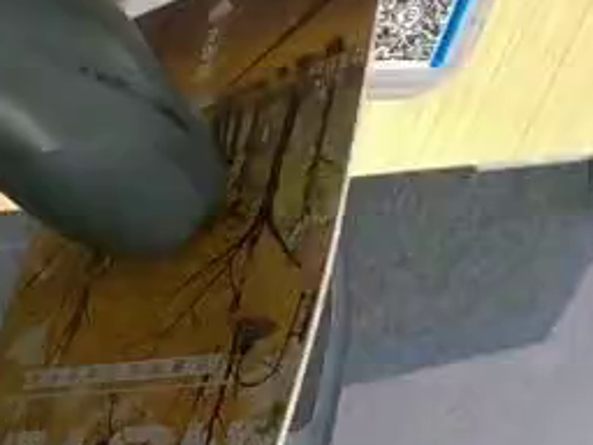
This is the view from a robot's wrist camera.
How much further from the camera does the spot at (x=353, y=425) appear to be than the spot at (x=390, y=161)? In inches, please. Looks like 58.6 inches.
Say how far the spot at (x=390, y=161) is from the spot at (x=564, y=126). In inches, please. ~2.3 inches
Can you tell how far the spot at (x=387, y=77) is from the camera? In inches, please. Maybe 8.0 inches.
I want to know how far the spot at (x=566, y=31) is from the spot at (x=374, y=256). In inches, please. I'd say 48.0 inches.
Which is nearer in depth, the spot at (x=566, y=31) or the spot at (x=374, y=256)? The spot at (x=566, y=31) is nearer the lens.
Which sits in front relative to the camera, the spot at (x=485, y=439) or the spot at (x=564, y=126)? the spot at (x=564, y=126)
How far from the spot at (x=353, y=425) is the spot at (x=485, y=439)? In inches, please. Best guess: 15.9 inches.
